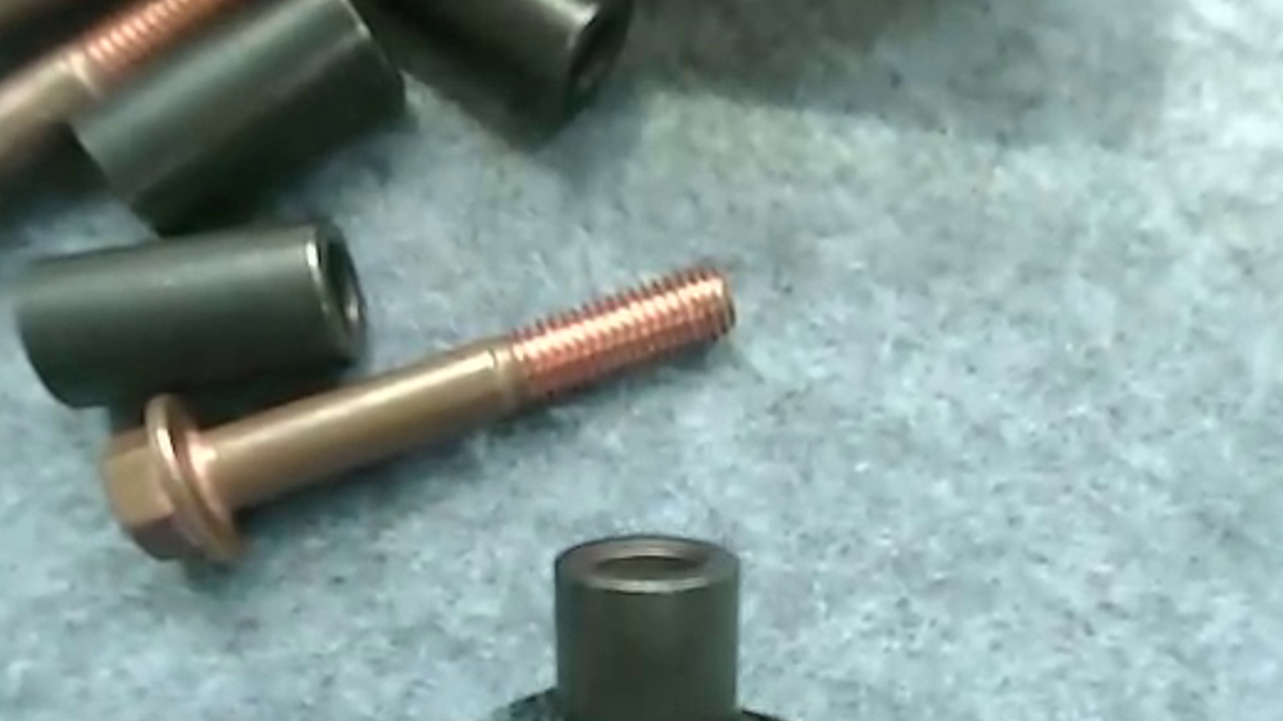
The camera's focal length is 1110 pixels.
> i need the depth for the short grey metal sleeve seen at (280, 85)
around 12.7 cm
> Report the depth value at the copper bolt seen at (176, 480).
around 12.2 cm
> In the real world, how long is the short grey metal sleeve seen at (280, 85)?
around 3.4 cm
